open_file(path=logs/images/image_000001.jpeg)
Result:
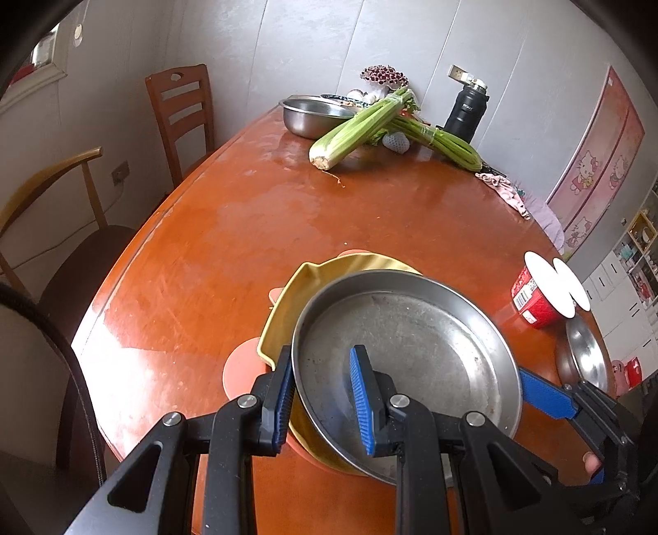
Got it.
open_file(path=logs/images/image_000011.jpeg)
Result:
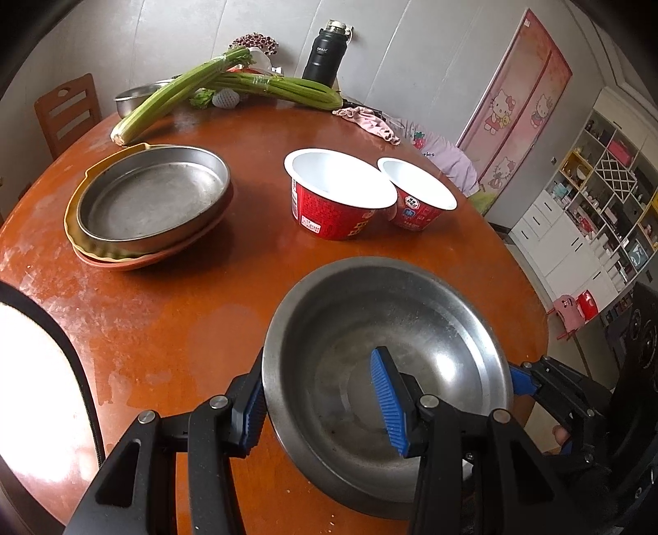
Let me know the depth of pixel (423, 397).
0.078 metres

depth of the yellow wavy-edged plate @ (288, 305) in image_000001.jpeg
0.147 metres

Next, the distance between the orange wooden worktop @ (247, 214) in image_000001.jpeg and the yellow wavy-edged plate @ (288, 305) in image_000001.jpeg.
0.152 metres

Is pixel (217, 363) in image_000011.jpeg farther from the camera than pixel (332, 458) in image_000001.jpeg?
Yes

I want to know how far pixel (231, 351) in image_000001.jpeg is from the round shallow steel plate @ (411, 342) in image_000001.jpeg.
0.119 metres

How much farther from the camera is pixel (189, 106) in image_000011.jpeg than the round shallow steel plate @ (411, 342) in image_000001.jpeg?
0.257 metres

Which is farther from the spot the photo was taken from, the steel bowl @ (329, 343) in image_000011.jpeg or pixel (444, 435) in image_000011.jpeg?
The steel bowl @ (329, 343) in image_000011.jpeg

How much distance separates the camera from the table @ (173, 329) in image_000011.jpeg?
0.142 metres

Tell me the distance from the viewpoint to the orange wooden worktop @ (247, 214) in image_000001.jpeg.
0.254 metres

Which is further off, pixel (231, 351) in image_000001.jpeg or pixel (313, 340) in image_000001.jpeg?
Pixel (231, 351) in image_000001.jpeg

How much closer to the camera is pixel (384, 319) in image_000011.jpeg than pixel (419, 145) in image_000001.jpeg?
0.454 metres

